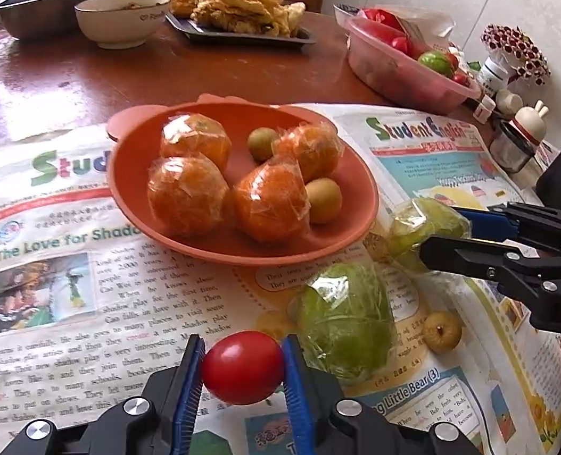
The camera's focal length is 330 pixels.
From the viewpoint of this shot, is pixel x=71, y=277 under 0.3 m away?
Yes.
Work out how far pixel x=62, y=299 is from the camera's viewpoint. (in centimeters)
12.5 cm.
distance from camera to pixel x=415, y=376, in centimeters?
15.5 cm.
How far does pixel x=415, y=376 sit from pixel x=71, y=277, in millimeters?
186 mm.
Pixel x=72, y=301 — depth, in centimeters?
12.6 cm.
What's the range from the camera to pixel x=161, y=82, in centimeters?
27.5 cm.
